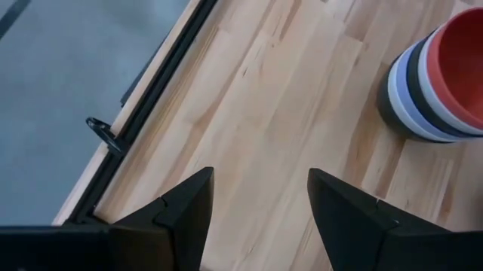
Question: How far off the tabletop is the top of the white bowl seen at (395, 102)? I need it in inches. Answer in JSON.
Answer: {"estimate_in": 3.6}

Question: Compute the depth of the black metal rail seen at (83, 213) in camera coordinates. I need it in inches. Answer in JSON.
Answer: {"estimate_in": 14.2}

